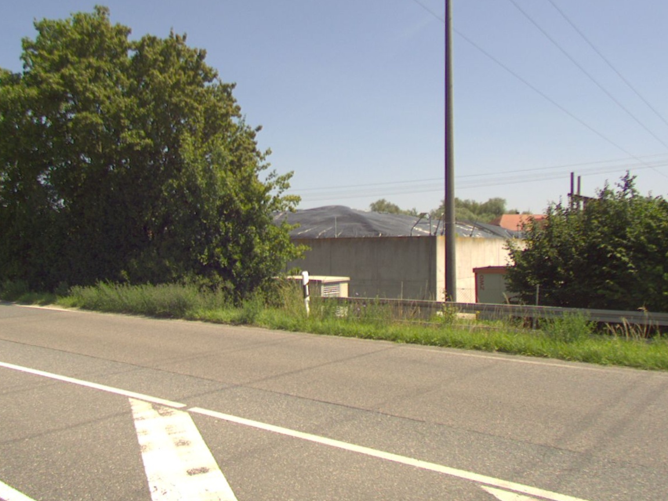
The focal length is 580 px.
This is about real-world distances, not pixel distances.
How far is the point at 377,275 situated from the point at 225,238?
1398 cm

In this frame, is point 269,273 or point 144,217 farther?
point 144,217

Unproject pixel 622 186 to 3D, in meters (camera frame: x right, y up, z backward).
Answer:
(8.30, 1.83, -18.24)

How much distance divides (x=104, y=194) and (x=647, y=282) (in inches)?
575

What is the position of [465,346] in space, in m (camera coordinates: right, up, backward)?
(1.92, -1.38, -8.97)

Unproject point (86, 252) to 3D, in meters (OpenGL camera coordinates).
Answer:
(-7.56, -0.06, -16.80)

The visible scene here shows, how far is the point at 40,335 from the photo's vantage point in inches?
395

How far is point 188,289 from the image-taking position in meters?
14.2

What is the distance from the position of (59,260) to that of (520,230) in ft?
48.4

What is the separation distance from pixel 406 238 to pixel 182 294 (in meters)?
16.5

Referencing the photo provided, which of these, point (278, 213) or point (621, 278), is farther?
point (621, 278)

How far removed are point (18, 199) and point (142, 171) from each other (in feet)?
21.7

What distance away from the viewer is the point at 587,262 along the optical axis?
17.1 metres

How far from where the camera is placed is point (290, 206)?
49.0 feet

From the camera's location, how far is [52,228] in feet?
57.7

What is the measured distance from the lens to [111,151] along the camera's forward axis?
15154mm

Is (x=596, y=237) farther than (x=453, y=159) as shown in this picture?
No

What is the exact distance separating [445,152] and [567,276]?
534cm

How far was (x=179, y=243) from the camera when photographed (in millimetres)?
14519

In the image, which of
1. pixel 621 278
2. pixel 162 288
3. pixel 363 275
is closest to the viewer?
pixel 162 288

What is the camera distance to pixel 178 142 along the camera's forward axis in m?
15.2

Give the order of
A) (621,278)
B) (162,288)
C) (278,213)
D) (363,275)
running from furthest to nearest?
(363,275)
(621,278)
(278,213)
(162,288)

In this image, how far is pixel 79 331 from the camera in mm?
10432
